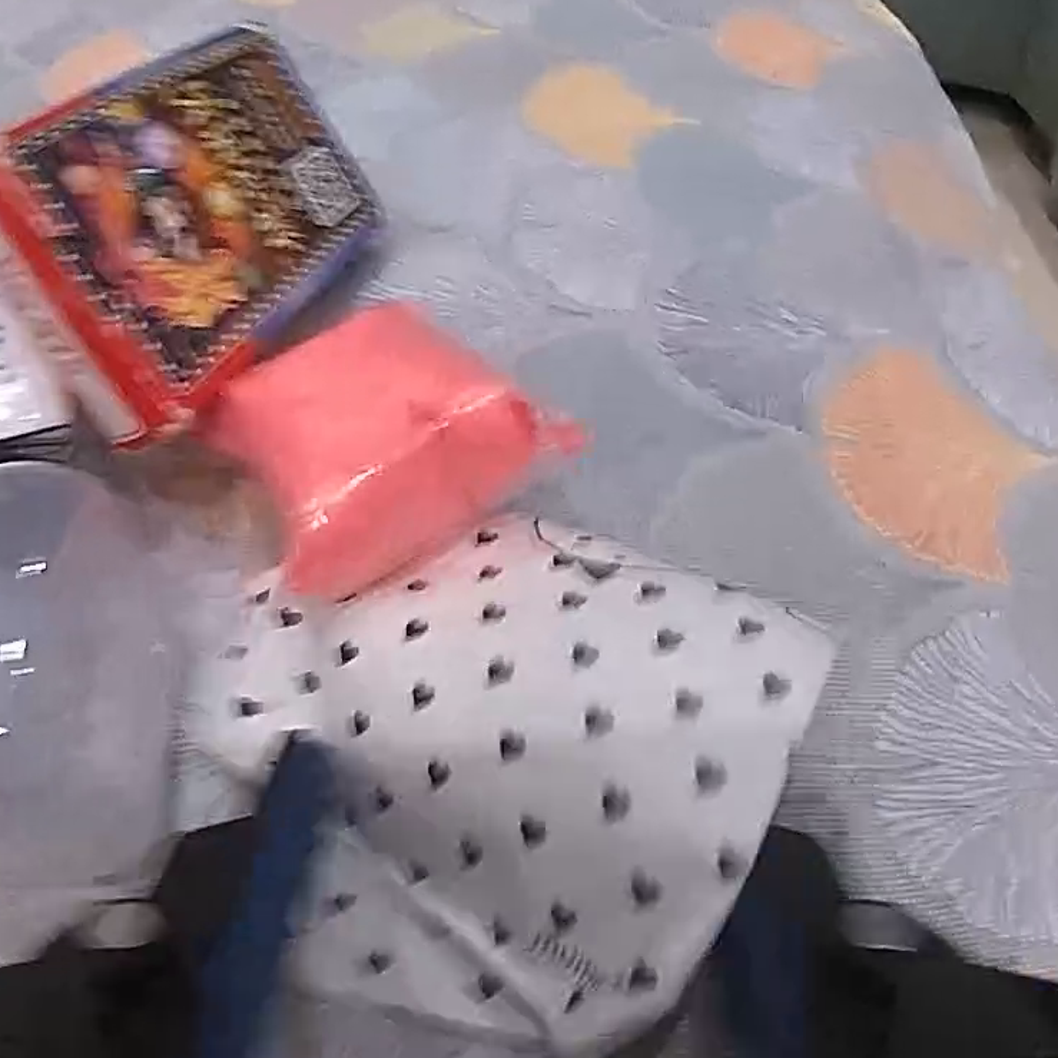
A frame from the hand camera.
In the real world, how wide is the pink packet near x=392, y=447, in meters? 0.041
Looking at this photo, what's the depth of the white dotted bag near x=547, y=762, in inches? 4.1
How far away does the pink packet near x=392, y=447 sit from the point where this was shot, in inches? 5.1
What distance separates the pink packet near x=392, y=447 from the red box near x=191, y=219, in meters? 0.063
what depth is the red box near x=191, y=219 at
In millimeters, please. 146
